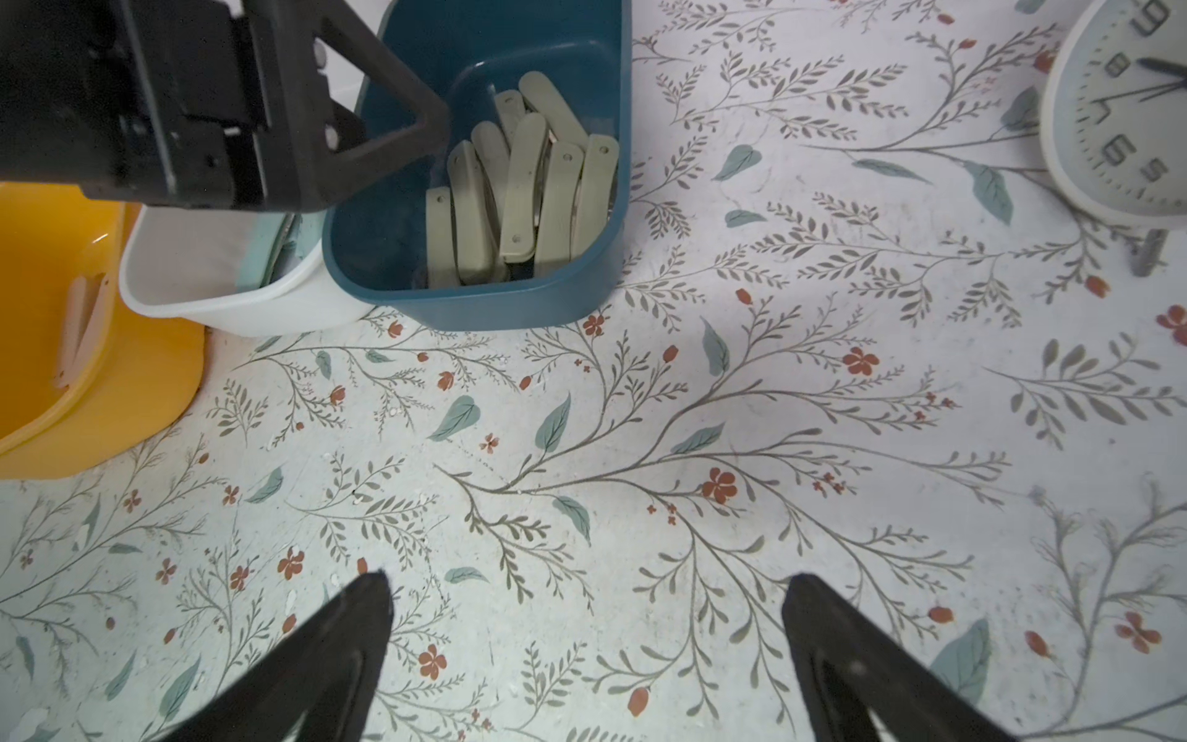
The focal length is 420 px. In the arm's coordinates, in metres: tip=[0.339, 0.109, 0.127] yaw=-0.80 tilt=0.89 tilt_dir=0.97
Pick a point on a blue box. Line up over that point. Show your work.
Blue box: at (467, 44)
Spot straight below the gripper: (647, 575)
Error right in the image ≈ -0.116 m
Error up in the image ≈ 0.343 m
Image right, in the arm's axes = (cos(yaw), sin(yaw)) = (cos(-0.80), sin(-0.80)) = (0.697, -0.717)
Image up, in the arm's axes = (-sin(yaw), cos(yaw)) = (0.717, 0.697)
Move = error right × image right + error up × image up = -0.116 × (0.697, -0.717) + 0.343 × (0.717, 0.697) = (0.165, 0.322) m
New position = tip + move = (0.339, 0.109) + (0.165, 0.322) = (0.504, 0.431) m
Length of the move = √(0.165² + 0.322²) = 0.362 m
Lined up to begin with (within 0.02 m)? 0.362 ≥ 0.02, so no
